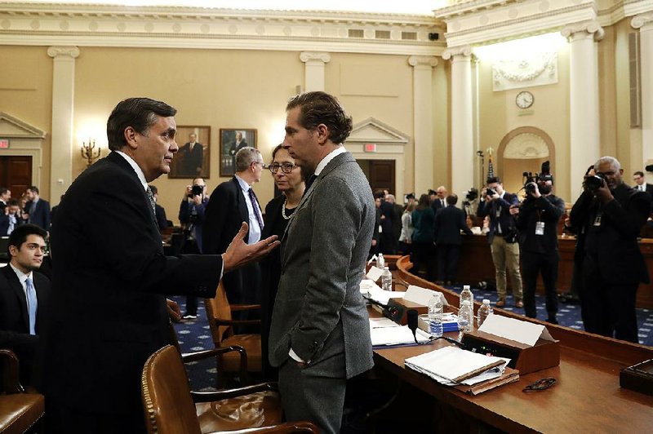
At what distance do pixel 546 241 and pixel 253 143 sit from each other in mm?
8254

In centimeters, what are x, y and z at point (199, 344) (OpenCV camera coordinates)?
(-118, 119, 494)

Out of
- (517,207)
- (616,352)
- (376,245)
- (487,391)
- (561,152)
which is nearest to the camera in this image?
(487,391)

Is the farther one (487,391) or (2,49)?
(2,49)

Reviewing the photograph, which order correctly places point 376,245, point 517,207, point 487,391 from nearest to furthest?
1. point 487,391
2. point 517,207
3. point 376,245

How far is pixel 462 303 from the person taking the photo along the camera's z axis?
245 centimetres

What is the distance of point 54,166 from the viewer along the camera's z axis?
39.4ft

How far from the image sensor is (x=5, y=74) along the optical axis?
12.1m

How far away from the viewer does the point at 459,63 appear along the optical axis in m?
12.4

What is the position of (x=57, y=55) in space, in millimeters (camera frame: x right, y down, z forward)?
(-6112, -3663, 12070)

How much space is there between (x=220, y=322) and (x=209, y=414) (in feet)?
3.16

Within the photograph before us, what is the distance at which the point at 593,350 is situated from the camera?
201cm

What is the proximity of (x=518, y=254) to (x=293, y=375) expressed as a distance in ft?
18.6

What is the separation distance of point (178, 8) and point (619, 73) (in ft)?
31.9

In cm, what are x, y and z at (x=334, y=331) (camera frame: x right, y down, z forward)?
(2, 34, 157)

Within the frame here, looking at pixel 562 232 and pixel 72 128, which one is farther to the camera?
pixel 72 128

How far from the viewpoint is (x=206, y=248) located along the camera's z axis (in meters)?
3.86

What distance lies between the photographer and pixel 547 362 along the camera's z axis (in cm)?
183

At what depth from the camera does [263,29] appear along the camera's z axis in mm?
12492

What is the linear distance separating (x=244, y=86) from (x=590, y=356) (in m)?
11.5

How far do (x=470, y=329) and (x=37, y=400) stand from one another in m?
1.90

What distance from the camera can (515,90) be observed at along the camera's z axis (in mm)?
12469

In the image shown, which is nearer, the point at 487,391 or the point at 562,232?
the point at 487,391
